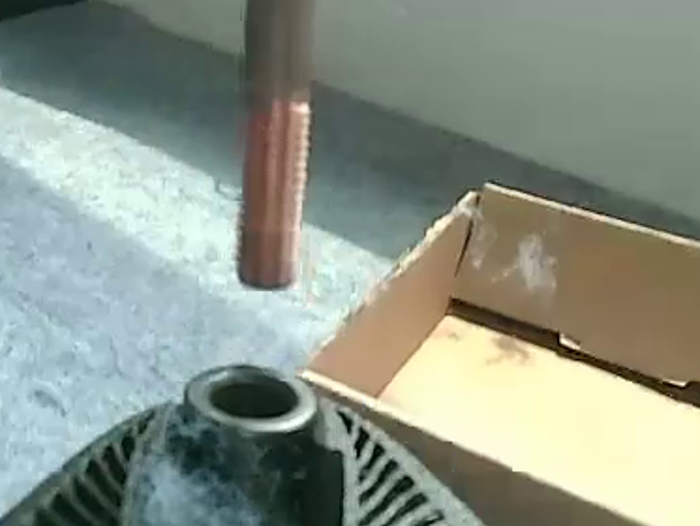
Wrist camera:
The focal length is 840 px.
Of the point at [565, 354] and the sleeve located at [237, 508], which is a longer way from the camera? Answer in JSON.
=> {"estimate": "point at [565, 354]"}
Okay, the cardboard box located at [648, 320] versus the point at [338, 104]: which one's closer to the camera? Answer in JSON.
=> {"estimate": "cardboard box located at [648, 320]"}
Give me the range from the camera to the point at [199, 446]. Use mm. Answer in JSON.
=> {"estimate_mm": 108}
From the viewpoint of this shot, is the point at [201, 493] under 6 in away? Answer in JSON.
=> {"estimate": true}
